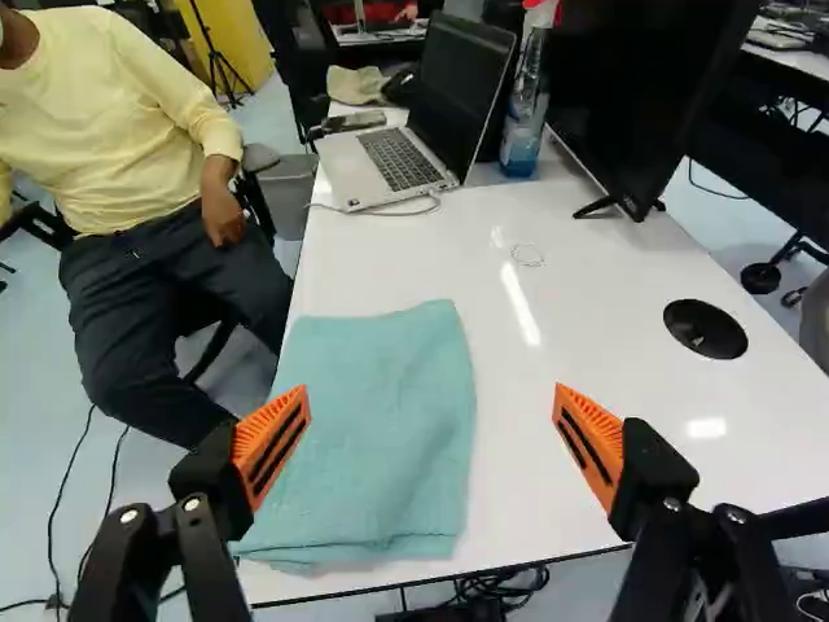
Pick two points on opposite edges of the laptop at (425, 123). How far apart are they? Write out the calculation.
Real span: about 36.4 cm
Opposite edges: (346, 211), (508, 31)
Apparent span = sqrt((508 - 346)^2 + (211 - 31)^2) = 242 px
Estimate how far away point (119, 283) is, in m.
0.701
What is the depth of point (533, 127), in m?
0.537
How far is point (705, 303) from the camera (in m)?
0.384
